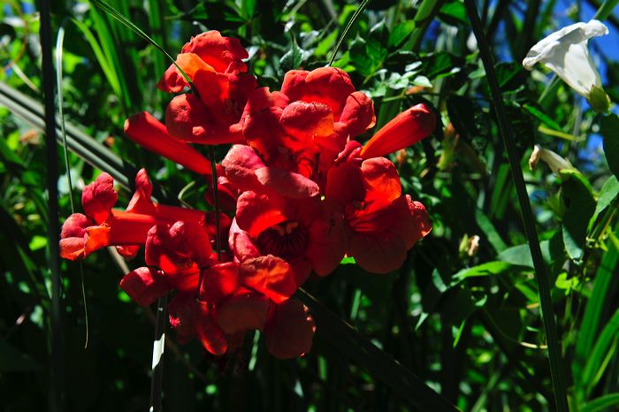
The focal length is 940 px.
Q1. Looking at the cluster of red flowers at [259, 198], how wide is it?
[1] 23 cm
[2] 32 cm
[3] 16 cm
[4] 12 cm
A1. [3]

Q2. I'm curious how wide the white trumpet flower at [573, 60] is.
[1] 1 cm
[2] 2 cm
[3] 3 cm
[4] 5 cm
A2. [4]

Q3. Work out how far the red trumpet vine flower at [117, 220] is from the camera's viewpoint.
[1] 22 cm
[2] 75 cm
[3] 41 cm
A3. [3]

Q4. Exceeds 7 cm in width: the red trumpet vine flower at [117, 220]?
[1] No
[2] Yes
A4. [1]

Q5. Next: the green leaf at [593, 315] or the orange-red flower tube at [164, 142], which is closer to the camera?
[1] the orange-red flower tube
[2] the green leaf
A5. [1]

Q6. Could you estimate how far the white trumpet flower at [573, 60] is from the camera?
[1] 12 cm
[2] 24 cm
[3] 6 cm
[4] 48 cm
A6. [4]

